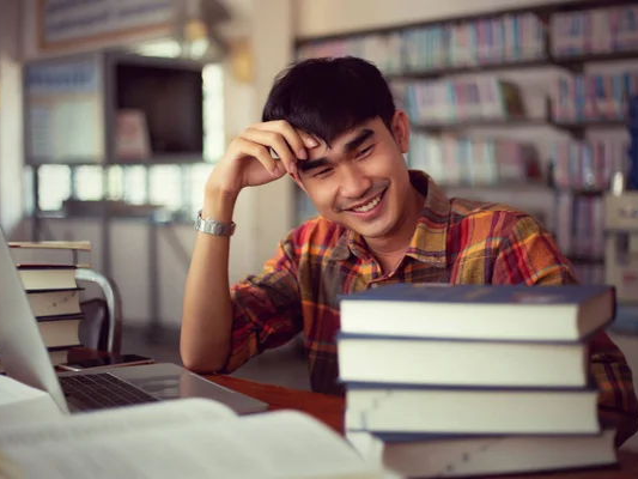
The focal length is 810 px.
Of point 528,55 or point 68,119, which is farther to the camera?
point 68,119

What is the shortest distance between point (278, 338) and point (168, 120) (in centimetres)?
539

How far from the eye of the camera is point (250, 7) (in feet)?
19.0

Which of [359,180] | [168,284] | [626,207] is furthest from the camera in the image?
[168,284]

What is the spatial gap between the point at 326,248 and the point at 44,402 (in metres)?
0.82

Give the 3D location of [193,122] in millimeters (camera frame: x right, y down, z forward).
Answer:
(-1021, -948, 6609)

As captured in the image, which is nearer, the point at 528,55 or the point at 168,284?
the point at 528,55

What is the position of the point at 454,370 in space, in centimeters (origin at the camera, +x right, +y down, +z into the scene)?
(12, 12, 75)

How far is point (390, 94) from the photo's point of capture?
1.59 m

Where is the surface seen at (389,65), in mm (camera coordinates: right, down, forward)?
(425, -1047, 4902)

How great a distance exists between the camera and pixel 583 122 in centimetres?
425

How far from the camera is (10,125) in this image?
771 cm

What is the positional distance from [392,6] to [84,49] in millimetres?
3274

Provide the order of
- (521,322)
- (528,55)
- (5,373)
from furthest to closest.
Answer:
(528,55)
(5,373)
(521,322)

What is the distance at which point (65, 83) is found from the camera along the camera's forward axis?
7240 mm

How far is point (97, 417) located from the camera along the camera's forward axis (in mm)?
738

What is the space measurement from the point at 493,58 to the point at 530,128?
0.47m

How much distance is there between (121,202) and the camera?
259 inches

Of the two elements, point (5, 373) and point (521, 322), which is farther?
point (5, 373)

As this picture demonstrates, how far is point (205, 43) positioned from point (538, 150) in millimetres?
2515

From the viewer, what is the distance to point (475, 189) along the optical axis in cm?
477

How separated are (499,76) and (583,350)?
4235mm

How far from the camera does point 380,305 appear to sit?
776mm
